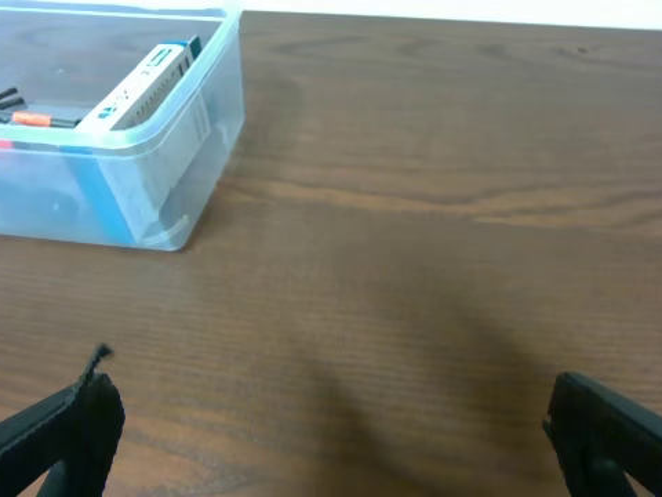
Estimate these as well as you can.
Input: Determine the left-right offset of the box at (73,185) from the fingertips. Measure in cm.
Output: 14.7 centimetres left
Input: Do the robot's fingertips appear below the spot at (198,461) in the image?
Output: no
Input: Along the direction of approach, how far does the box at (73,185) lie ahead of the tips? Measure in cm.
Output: 17.1 centimetres
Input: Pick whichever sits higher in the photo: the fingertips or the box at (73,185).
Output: the box at (73,185)
